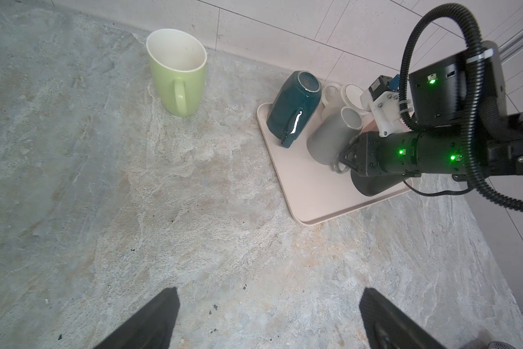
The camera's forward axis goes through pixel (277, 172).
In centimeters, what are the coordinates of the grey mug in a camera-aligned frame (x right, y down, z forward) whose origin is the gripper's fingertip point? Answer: (12.6, -14.2, 25.9)
